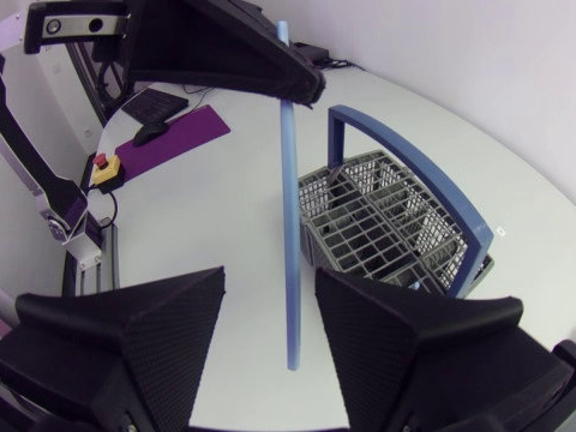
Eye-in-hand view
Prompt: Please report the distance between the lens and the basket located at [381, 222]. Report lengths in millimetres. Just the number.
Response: 275

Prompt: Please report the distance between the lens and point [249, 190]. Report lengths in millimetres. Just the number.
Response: 514

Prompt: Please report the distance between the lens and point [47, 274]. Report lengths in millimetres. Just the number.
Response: 1172

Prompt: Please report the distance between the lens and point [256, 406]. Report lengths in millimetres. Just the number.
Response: 264

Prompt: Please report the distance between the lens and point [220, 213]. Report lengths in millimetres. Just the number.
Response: 484

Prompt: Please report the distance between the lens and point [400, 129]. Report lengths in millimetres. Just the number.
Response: 583

